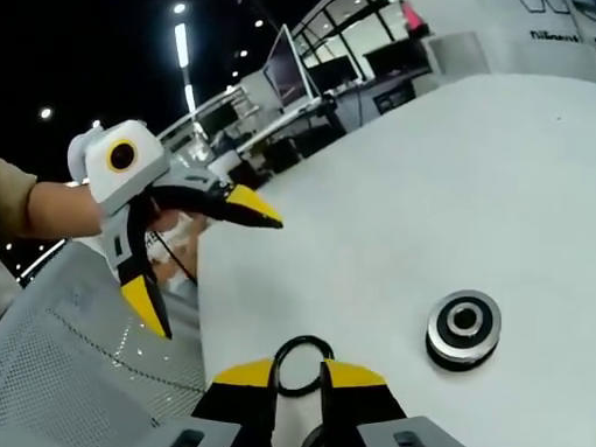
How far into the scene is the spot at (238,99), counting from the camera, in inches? About 162.5 inches.
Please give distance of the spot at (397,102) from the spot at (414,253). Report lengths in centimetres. Estimated: 197.7 centimetres.
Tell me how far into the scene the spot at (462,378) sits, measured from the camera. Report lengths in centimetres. I'd estimate 8.6 centimetres.
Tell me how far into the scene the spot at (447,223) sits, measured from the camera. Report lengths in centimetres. It's roughly 18.3 centimetres from the lens.
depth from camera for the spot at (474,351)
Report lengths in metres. It's about 0.082 metres away.
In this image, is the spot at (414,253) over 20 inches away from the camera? no
